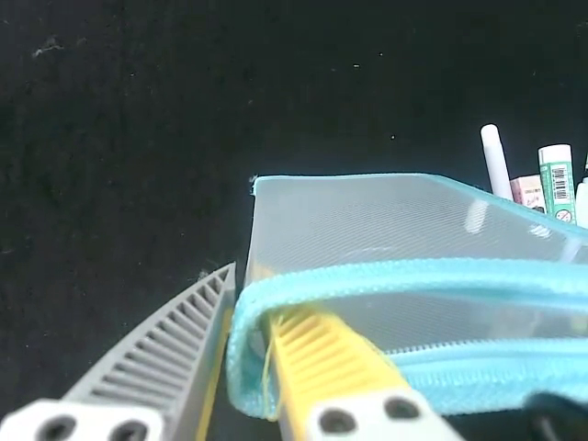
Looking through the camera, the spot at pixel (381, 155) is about 11.9 inches away.
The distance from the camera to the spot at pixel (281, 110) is 12.0 inches.
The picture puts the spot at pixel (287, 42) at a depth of 12.1 inches.
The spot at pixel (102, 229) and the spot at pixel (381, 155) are 8.1 inches apart.
